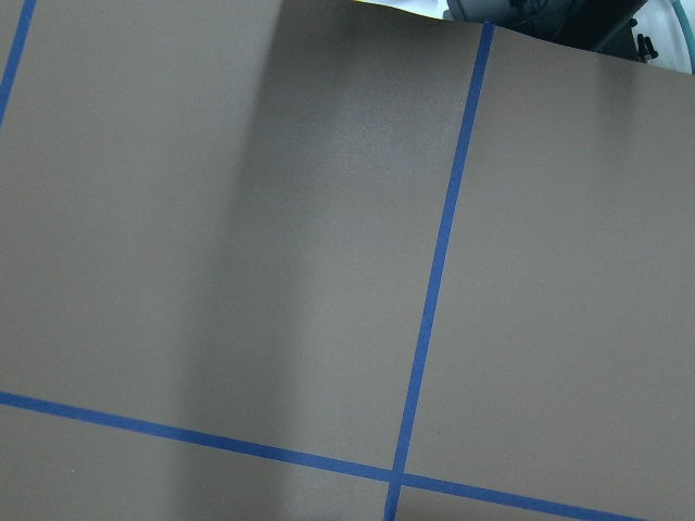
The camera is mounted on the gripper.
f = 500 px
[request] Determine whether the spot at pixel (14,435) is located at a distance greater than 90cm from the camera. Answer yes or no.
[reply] no
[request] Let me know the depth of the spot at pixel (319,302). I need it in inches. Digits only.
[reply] 16.9
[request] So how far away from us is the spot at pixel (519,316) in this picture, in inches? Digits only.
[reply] 17.1
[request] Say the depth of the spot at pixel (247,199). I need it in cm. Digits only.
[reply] 43.4
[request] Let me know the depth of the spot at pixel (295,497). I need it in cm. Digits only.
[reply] 41.9
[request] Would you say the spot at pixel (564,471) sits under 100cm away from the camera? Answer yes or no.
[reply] yes
